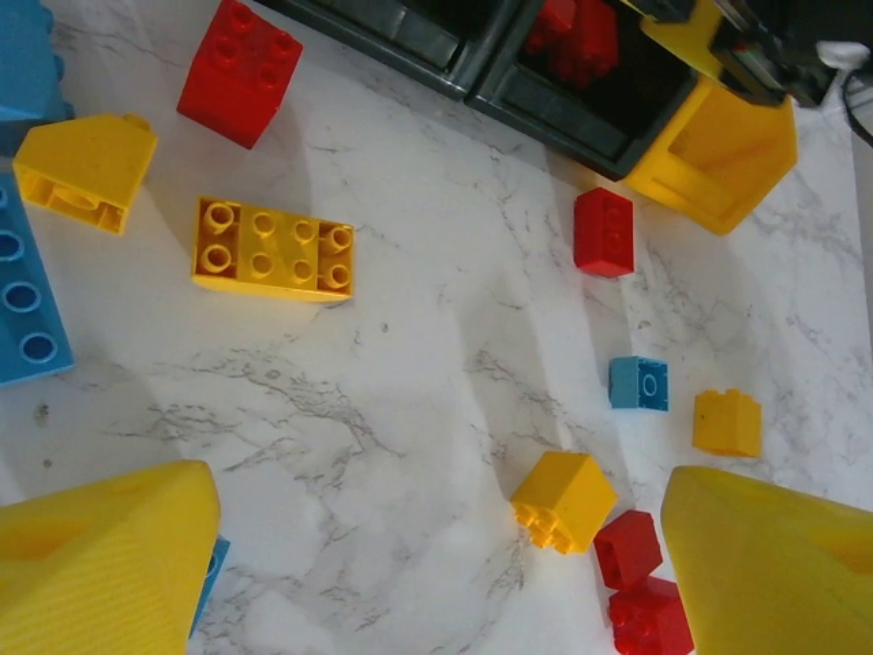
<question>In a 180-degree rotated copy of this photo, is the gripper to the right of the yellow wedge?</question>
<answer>no</answer>
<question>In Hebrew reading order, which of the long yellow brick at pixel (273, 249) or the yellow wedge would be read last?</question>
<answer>the yellow wedge</answer>
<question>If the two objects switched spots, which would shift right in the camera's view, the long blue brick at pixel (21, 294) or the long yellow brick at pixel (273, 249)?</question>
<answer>the long blue brick</answer>
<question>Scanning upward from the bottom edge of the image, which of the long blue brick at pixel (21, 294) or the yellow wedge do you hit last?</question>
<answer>the yellow wedge</answer>
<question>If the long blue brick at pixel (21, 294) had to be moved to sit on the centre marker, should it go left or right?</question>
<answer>right</answer>
